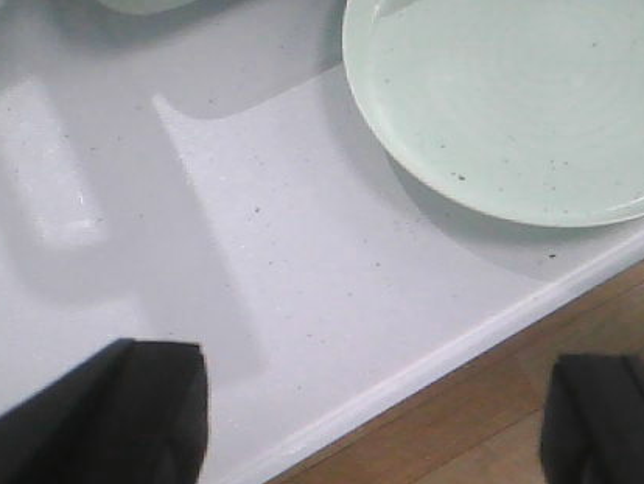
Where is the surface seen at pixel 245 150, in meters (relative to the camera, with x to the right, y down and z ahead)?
(-0.034, -0.041, 0.345)

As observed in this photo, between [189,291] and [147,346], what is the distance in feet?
0.71

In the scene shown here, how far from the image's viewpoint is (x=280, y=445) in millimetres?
299

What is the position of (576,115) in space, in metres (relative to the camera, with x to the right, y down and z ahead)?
(0.111, -0.055, 0.324)

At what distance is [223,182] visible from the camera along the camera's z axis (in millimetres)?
341

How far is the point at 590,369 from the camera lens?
0.335 ft

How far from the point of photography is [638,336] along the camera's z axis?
1.05m

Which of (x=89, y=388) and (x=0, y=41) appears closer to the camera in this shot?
(x=89, y=388)

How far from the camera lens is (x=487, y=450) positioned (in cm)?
101.2

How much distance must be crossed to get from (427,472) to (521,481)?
124mm

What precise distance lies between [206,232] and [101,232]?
46mm

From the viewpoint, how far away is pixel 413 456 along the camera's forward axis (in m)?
1.02

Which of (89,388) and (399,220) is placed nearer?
(89,388)

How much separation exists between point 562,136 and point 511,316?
8.3cm

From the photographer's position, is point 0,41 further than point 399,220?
Yes

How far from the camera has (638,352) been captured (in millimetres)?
1043

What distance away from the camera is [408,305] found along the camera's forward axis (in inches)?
12.19

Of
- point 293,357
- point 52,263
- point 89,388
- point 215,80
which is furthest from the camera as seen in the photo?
point 215,80

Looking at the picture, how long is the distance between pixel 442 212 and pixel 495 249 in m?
0.03

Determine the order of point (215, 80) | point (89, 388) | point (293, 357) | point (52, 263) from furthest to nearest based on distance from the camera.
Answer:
point (215, 80)
point (52, 263)
point (293, 357)
point (89, 388)

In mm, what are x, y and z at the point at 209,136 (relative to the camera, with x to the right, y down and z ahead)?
(-51, -48, 350)

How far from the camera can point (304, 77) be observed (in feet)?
1.16
